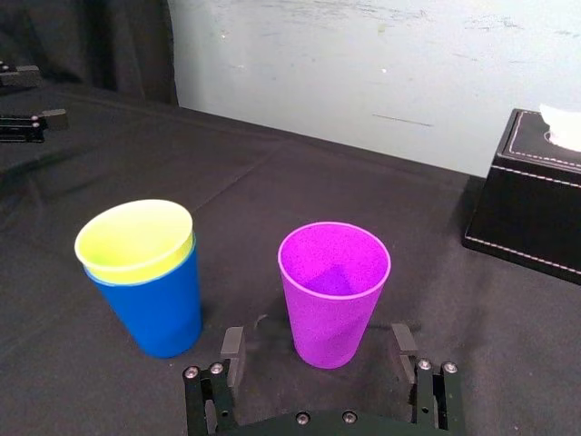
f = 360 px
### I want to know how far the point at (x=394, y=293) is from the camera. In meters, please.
0.289 meters.

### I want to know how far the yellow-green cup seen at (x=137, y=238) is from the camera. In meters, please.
0.234 meters.

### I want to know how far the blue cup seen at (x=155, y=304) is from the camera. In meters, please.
0.200 meters.

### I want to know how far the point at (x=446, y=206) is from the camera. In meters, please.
0.389 meters.

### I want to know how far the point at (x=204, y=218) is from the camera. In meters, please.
0.372 meters.

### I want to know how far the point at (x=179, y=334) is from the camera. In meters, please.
0.231 meters.

